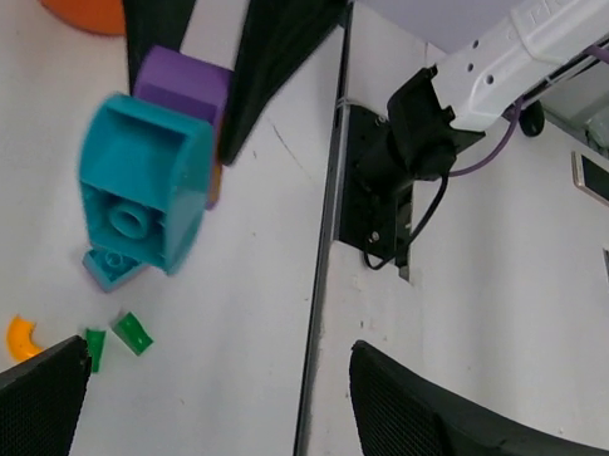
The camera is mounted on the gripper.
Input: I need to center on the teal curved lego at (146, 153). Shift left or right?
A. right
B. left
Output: B.
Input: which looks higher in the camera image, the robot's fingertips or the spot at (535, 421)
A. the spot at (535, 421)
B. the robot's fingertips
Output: B.
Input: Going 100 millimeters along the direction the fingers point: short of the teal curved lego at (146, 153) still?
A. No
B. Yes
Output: A.
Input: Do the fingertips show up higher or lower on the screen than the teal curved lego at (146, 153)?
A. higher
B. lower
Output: B.
